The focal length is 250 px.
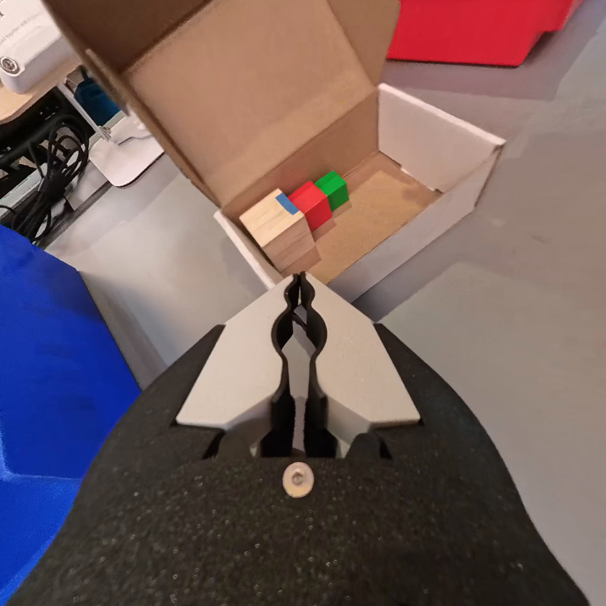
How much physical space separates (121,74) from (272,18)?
0.340 feet

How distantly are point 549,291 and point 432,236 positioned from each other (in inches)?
2.97

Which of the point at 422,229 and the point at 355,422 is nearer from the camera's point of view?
the point at 355,422

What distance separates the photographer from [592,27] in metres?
0.22

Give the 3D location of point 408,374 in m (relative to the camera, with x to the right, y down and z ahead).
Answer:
(0.032, 0.022, 0.077)

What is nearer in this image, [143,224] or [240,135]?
[240,135]

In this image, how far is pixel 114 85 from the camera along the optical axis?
0.13 metres

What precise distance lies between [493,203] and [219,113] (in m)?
0.20

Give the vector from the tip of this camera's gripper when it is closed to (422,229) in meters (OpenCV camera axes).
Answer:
(0.077, -0.033, 0.011)

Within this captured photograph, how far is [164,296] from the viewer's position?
0.25 meters

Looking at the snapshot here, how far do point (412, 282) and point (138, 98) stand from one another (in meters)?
0.22

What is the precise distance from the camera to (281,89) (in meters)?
0.18

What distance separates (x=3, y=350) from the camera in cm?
13.9

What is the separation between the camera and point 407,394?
7.1 centimetres

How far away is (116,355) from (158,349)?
39 mm

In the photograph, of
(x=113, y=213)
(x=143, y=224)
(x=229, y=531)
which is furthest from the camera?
(x=113, y=213)

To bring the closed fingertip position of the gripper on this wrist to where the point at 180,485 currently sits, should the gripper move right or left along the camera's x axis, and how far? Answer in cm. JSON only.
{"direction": "left", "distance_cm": 2.3}

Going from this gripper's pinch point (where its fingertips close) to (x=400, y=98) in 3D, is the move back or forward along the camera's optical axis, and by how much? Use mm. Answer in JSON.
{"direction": "forward", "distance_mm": 24}

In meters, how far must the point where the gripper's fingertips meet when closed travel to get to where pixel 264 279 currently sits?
0.02

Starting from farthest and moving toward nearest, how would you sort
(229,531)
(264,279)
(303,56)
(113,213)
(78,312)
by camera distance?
(113,213), (78,312), (303,56), (264,279), (229,531)

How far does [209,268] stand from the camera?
246 mm

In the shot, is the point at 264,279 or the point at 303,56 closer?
the point at 264,279

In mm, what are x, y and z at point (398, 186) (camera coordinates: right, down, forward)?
(80, -98, 214)

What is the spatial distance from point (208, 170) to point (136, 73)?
66 millimetres

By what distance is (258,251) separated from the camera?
7.82 inches

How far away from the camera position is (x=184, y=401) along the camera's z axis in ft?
0.23

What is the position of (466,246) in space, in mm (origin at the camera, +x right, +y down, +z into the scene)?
(116, -40, 181)
